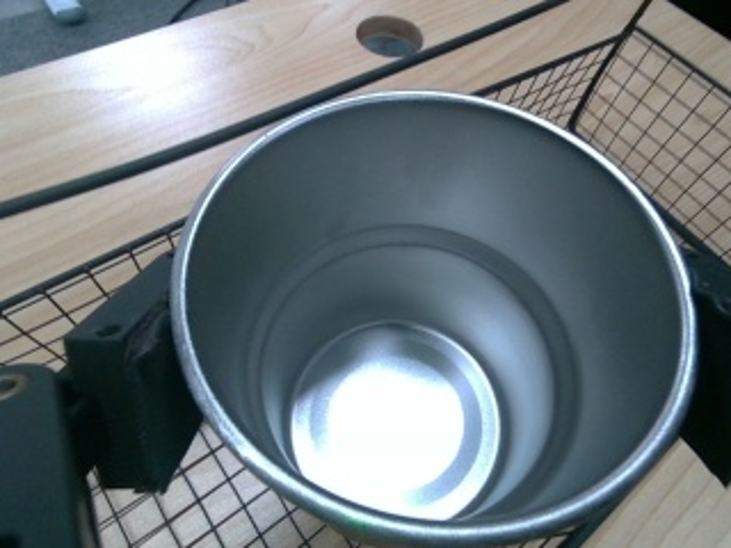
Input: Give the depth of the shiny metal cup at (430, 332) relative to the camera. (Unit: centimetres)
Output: Depth: 13.0 cm.
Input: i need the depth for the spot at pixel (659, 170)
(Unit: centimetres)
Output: 30.5 cm.
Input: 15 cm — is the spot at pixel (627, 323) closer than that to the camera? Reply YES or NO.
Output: YES
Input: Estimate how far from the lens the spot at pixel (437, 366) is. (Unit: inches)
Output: 5.1 in from the camera.
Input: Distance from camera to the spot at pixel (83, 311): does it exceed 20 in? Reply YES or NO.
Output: NO
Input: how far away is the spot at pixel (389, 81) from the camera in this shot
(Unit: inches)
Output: It's 13.2 in away.
